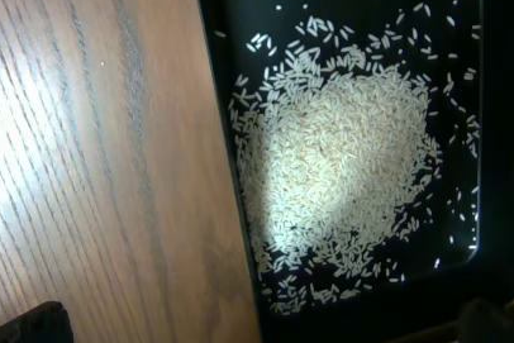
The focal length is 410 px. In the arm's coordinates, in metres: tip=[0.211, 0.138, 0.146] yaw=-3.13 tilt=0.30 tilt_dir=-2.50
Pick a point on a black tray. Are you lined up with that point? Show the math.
Black tray: pixel (312, 336)
Going straight down, the gripper lands at: (196, 161)
Gap right in the picture ≈ 0.073 m
Gap up in the picture ≈ -0.124 m
Picture right, in the arm's axes = (cos(yaw), sin(yaw)) = (cos(-3.13), sin(-3.13)) = (-1.000, -0.012)
Picture up, in the arm's axes = (-sin(yaw), cos(yaw)) = (0.012, -1.000)
Move = gap right × picture right + gap up × picture up = 0.073 × (-1.000, -0.012) + (-0.124) × (0.012, -1.000) = (-0.074, 0.123) m
Goal = tip + move = (0.211, 0.138) + (-0.074, 0.123) = (0.137, 0.261) m
Length of the move = √((-0.074)² + 0.123²) = 0.144 m
Lined up (within 0.02 m)? 0.144 ≥ 0.02, so no
